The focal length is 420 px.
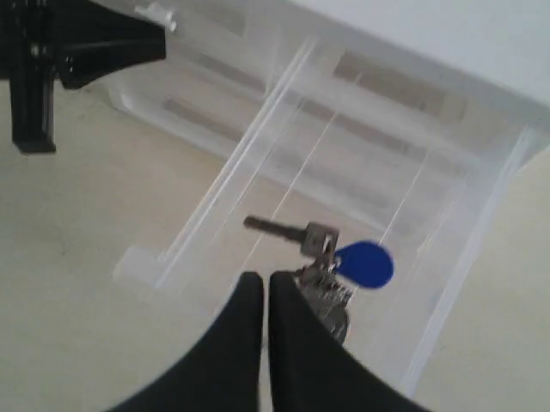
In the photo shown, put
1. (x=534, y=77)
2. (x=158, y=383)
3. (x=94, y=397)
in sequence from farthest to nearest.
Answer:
(x=94, y=397) > (x=534, y=77) > (x=158, y=383)

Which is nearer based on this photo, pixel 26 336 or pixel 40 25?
pixel 40 25

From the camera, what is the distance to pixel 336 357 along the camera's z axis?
0.247ft

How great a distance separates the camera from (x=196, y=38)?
299 millimetres

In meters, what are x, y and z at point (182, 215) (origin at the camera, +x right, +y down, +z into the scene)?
(-0.088, 0.026, 0.409)

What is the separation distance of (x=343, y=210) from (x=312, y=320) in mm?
348

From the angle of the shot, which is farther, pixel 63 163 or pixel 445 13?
pixel 63 163

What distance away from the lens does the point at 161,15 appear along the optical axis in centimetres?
28.8

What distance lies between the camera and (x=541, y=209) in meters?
0.463

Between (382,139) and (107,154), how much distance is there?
272 millimetres

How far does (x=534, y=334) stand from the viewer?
392 millimetres

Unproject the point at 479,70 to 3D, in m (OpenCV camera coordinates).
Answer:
(0.105, -0.060, 0.219)

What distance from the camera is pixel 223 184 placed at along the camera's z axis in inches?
16.92

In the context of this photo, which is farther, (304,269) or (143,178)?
(143,178)

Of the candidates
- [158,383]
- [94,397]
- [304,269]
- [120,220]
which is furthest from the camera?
[120,220]

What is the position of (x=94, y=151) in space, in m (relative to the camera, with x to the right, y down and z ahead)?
(-0.181, -0.037, 0.430)

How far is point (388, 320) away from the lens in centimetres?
38.2

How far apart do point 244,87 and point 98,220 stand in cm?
18.9

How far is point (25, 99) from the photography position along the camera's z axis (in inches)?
11.33

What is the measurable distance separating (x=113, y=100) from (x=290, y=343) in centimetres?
42.1

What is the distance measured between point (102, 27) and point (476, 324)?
394 millimetres

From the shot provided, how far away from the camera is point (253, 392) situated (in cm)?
6.5

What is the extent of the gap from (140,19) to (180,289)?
8.70 inches
